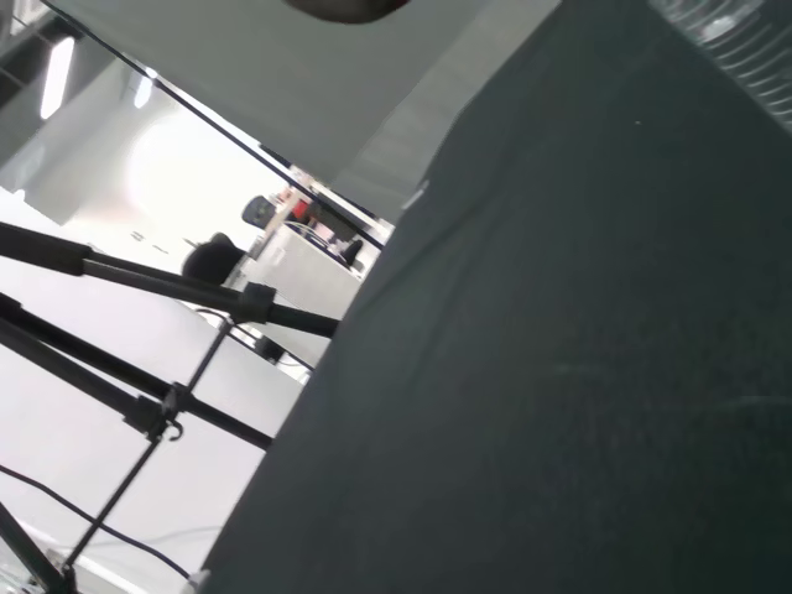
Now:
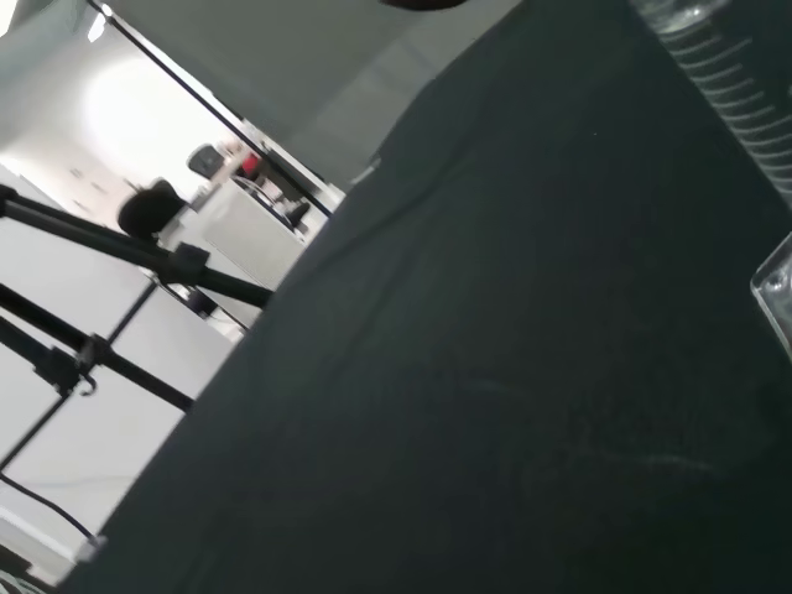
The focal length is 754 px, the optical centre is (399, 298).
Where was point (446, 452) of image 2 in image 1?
[530, 433]
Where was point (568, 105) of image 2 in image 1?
[609, 99]
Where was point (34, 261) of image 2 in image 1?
[108, 323]
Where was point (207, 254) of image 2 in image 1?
[273, 291]
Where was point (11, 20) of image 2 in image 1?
[62, 98]
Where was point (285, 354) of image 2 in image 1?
[360, 373]
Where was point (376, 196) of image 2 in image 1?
[430, 214]
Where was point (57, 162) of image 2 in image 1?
[119, 229]
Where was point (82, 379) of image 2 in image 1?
[169, 424]
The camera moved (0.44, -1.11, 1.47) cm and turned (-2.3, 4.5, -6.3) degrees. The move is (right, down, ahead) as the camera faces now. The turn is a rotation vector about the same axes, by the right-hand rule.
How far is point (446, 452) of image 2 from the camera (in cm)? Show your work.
Same point in image 1: (530, 433)
Lens distortion: small
With the camera's turn undone = (530, 433) rotated by (2.3, -4.5, 6.3) degrees = (456, 411)
Disparity in y = 411 - 452 = -41 px
Pixels from centre = 411 - 298 = 113 px
Depth = (focal length · move down - pixels from centre · move ahead) / disparity = (754 · (-1.11) - 113 · 1.47) / (-41) = (-836.94 - 166.11) / (-41) = -1003.05 / (-41) = 24.5 cm
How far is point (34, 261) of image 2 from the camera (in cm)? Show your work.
Same point in image 1: (108, 323)
Lens distortion: small
With the camera's turn undone = (108, 323) rotated by (2.3, -4.5, 6.3) degrees = (38, 257)
Disparity in x = 38 - 34 = 4 px, too small to triangulate
Depth by eye ≈ 195.3 cm
